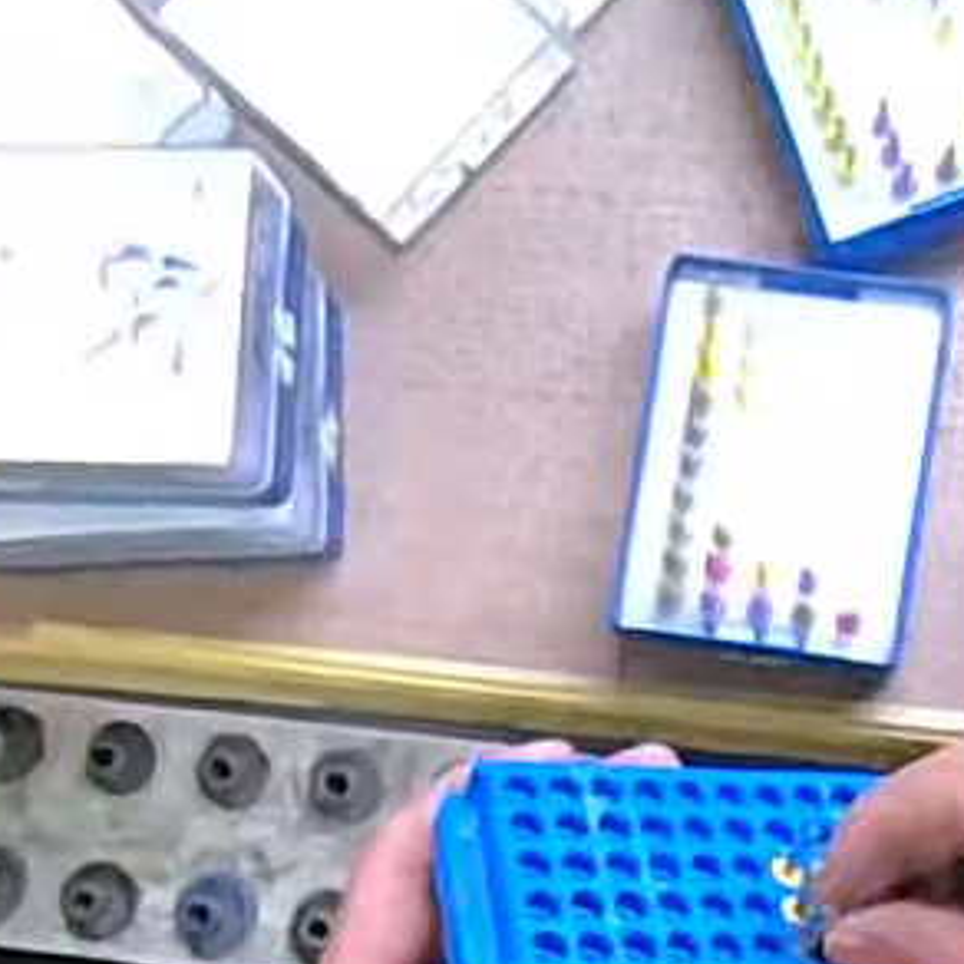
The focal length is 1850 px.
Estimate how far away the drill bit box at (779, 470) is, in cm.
50.8
